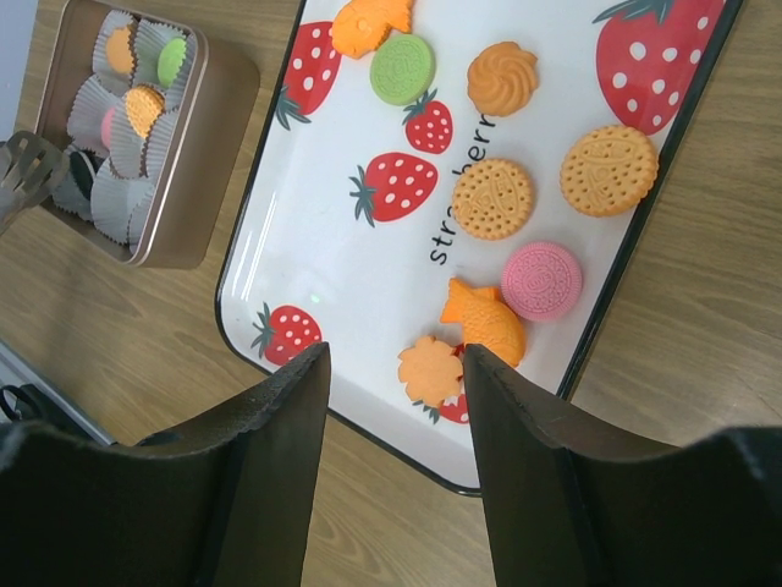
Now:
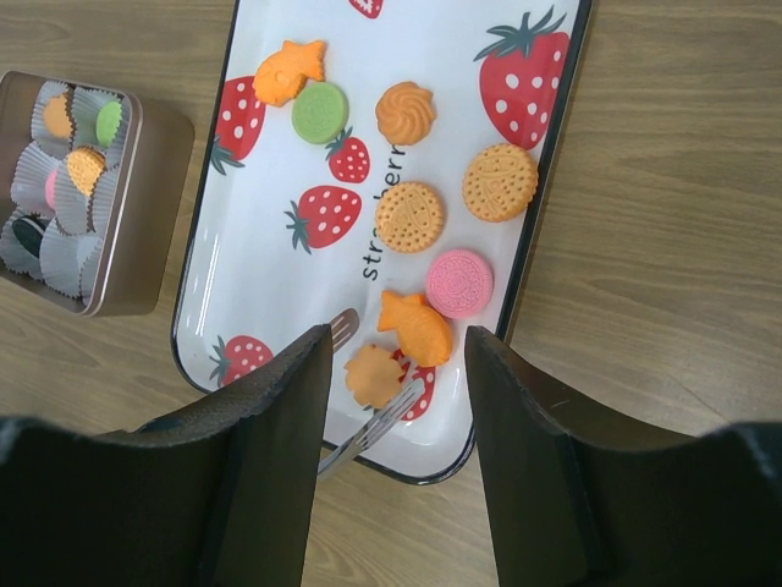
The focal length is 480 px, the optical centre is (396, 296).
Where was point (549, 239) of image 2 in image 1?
[656, 243]
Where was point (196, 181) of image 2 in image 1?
[257, 133]
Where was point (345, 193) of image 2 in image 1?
[420, 164]
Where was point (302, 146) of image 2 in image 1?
[377, 105]
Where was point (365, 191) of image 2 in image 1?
[444, 164]
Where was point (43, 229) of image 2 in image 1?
[96, 169]
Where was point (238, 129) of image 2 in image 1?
[309, 80]
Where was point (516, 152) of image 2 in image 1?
[634, 137]
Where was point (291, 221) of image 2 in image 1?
[356, 189]
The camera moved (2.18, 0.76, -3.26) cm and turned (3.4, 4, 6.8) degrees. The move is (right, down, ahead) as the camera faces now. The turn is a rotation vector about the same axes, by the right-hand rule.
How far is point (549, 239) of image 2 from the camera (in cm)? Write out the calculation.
In image 1: (656, 243)
Lens distortion: small
Corrected for the turn = (656, 243) rotated by (-3.4, -4, -6.8) degrees = (607, 246)
Parallax in x = 607 - 549 = 58 px
Pixels from centre = 607 - 396 = 211 px
Depth = (focal length · move right - pixels from centre · move ahead) / parallax = (480 · 2.18 - 211 · (-3.26)) / 58 = (1046.4 - (-687.86)) / 58 = 1734.26 / 58 = 29.9 cm
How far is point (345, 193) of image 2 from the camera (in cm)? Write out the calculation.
In image 1: (420, 164)
Lens distortion: small
Corrected for the turn = (420, 164) rotated by (-3.4, -4, -6.8) degrees = (373, 194)
Parallax in x = 373 - 345 = 28 px
Pixels from centre = 373 - 396 = -23 px
Depth = (focal length · move right - pixels from centre · move ahead) / parallax = (480 · 2.18 - (-23) · (-3.26)) / 28 = (1046.4 - 74.98) / 28 = 971.42 / 28 = 34.7 cm
